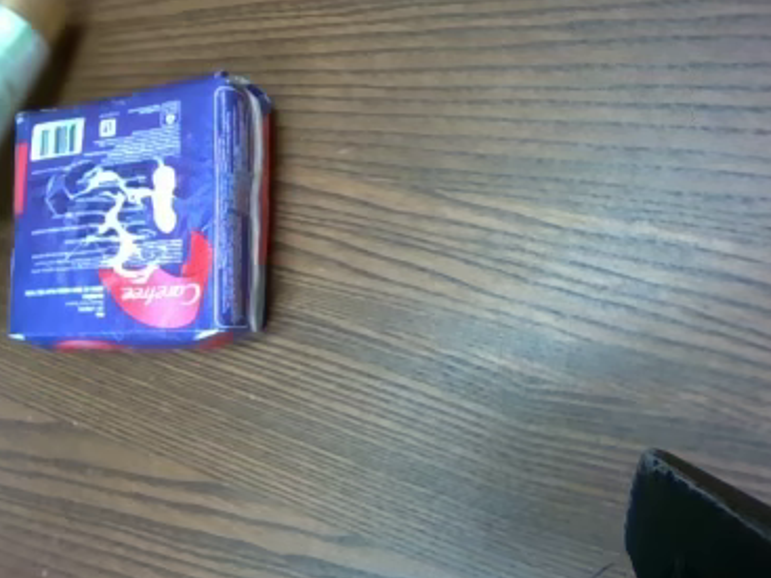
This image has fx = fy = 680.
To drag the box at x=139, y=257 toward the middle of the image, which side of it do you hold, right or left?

right

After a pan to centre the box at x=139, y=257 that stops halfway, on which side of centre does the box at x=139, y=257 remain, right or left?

left

